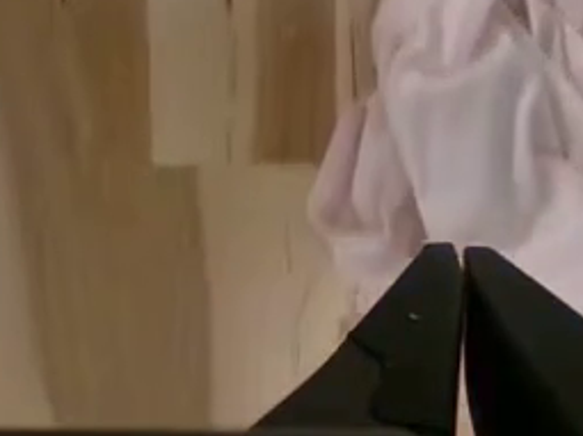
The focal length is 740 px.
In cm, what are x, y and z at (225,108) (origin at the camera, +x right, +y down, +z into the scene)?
(-1.6, -2.7, 18.2)

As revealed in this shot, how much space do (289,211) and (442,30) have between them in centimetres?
5.9

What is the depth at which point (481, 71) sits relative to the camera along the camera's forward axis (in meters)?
0.18

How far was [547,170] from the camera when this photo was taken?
187mm

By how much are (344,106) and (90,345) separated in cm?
8.6

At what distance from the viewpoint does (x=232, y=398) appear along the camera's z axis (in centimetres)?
19.5

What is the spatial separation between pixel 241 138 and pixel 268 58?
0.02 m

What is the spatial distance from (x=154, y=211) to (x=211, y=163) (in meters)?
0.02

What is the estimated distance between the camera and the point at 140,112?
18.2cm

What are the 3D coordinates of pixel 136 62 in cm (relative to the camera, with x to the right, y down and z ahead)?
(-3.6, -3.7, 18.0)

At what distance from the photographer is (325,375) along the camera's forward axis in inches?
2.72

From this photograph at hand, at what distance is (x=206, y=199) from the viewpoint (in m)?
0.19

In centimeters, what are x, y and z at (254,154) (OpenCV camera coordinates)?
(-0.8, -1.6, 18.4)

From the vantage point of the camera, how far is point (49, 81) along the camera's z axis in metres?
0.18

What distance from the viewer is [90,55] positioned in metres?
0.18

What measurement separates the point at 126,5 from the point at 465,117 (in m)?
0.09

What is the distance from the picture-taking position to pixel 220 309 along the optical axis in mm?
191

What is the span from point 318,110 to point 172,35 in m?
0.04
